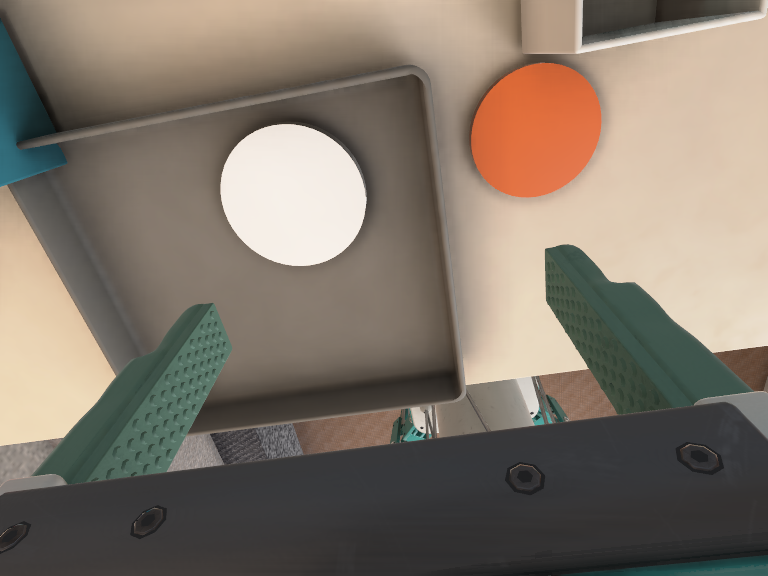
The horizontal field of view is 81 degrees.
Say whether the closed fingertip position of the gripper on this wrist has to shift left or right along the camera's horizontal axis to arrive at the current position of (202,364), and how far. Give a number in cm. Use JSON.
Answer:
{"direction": "left", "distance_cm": 5.4}

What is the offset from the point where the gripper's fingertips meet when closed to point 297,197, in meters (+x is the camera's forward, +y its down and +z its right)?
(0.119, -0.059, -0.051)

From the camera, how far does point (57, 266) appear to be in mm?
272

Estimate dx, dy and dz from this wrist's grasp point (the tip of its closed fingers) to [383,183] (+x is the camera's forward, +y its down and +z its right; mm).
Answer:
(125, -70, 1)

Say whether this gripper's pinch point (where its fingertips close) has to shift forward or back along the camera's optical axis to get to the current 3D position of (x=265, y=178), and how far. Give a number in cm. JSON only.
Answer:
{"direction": "forward", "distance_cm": 11.4}

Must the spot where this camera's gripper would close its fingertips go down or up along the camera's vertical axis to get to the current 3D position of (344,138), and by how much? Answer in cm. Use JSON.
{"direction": "up", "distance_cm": 9.3}

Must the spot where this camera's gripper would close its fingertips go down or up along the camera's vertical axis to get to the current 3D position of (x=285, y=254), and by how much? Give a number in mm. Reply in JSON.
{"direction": "up", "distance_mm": 26}

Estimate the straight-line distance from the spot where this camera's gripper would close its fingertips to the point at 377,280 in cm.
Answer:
15.7

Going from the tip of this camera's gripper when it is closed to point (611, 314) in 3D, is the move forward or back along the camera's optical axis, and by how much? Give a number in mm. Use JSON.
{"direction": "back", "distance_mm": 48}

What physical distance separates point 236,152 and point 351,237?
0.083 meters

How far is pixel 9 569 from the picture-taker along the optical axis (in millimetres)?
58

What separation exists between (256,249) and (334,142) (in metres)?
0.085

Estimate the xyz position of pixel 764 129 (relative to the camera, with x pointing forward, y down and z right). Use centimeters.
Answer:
(27.0, -9.6, 23.0)

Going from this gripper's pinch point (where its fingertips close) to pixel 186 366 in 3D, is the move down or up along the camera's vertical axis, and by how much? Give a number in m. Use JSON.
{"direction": "down", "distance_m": 0.018}

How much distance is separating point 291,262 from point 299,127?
8.5 cm

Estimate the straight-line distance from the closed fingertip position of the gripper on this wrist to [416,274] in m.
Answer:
0.157

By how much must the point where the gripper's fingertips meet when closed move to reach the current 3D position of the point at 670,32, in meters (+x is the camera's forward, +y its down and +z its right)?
(0.021, -0.104, 0.113)

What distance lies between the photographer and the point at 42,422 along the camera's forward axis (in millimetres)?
386

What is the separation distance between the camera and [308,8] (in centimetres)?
24.3

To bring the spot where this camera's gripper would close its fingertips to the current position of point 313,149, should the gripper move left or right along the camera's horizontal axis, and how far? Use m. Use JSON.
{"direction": "left", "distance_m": 0.039}
